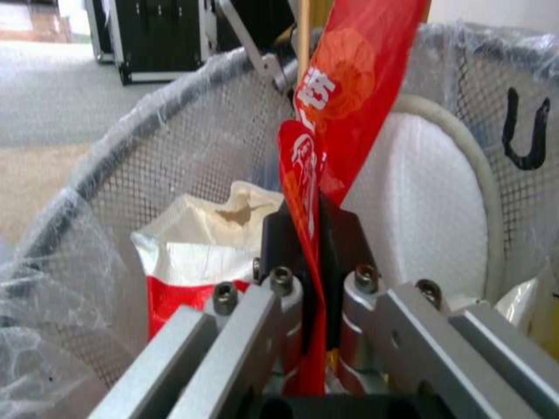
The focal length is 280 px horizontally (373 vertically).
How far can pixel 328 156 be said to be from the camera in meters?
0.128

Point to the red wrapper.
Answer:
(343, 99)
